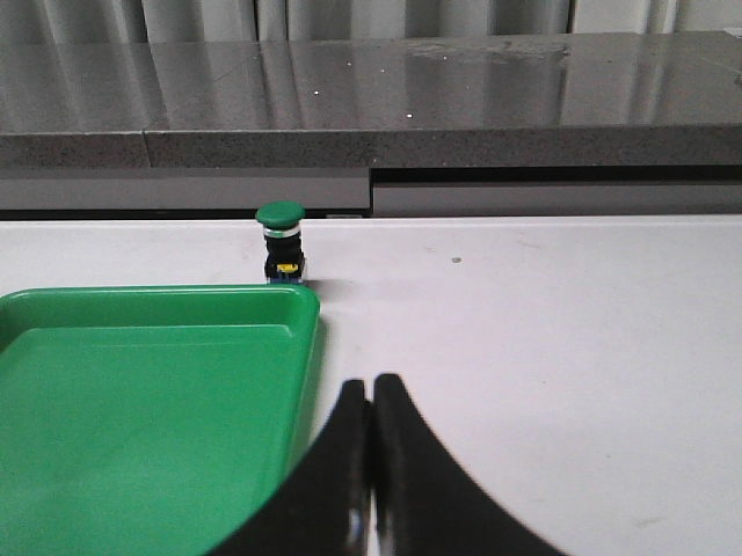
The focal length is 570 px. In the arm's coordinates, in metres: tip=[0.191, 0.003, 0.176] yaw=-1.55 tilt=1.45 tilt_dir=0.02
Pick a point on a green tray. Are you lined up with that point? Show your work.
Green tray: at (151, 400)
Spot straight below the gripper: below the picture
Offset right in the picture ~ -0.153 m
Offset up in the picture ~ 0.201 m
Picture right, in the arm's axes = (cos(yaw), sin(yaw)) = (cos(-1.55), sin(-1.55)) = (0.021, -1.000)
Picture up, in the arm's axes = (-sin(yaw), cos(yaw)) = (1.000, 0.021)
Move = offset right * picture right + offset up * picture up = -0.153 * (0.021, -1.000) + 0.201 * (1.000, 0.021) = (0.198, 0.157) m
Goal = tip + move = (0.191, 0.003) + (0.198, 0.157) = (0.389, 0.160) m
Distance to move = sqrt(0.198**2 + 0.157**2) = 0.253 m
Lined up (within 0.02 m)? 0.253 >= 0.02, so no
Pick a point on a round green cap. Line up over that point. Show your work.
Round green cap: at (282, 214)
Spot straight below the gripper: below the picture
Offset right in the picture ~ -0.074 m
Offset up in the picture ~ 0.319 m
Picture right, in the arm's axes = (cos(yaw), sin(yaw)) = (cos(-1.55), sin(-1.55)) = (0.021, -1.000)
Picture up, in the arm's axes = (-sin(yaw), cos(yaw)) = (1.000, 0.021)
Move = offset right * picture right + offset up * picture up = -0.074 * (0.021, -1.000) + 0.319 * (1.000, 0.021) = (0.317, 0.081) m
Goal = tip + move = (0.191, 0.003) + (0.317, 0.081) = (0.508, 0.084) m
Distance to move = sqrt(0.317**2 + 0.081**2) = 0.327 m
Lined up before moving (within 0.02 m)? 0.327 >= 0.02, so no
